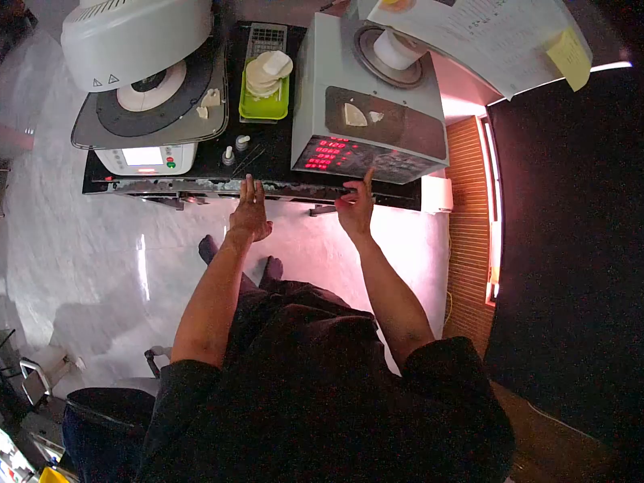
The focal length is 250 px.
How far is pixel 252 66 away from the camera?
403 mm

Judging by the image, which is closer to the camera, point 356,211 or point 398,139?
point 398,139

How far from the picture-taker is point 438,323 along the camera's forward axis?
1.668 metres

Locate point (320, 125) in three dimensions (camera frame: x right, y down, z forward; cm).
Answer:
(0.1, -20.1, 39.6)

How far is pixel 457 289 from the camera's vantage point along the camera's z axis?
1.590m

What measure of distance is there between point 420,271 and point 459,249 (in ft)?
1.122

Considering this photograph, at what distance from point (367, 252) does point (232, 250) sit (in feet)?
0.874

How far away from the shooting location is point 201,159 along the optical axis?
53.3 cm

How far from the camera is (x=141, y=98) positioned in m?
0.331

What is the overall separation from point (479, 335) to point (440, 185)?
1036 millimetres

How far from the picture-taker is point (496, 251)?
4.344ft

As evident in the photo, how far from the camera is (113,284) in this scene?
3.240ft

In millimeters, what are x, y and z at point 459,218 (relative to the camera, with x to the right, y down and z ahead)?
(999, -173, 1586)

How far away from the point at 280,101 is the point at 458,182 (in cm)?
150.5

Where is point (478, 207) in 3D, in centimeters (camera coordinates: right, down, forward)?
(105.9, -23.5, 140.6)

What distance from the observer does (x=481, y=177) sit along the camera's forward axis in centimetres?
133.9

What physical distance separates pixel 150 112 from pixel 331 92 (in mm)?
353

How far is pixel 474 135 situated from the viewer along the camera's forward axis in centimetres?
132.1

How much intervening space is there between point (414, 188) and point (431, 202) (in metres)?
0.969
